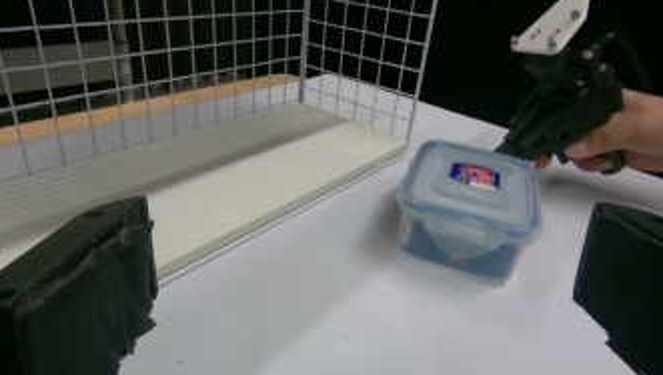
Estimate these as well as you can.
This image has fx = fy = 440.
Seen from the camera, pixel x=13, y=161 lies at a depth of 13.2 inches.
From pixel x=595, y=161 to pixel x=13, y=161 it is 19.8 inches.
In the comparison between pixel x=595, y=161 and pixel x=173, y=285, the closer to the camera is pixel x=173, y=285.
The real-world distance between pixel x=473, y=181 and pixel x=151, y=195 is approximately 9.3 inches.
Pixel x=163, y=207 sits 12.1 inches from the camera.
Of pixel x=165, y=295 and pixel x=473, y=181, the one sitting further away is pixel x=473, y=181.
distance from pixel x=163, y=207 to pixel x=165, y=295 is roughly 3.0 inches
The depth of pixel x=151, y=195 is 12.6 inches.
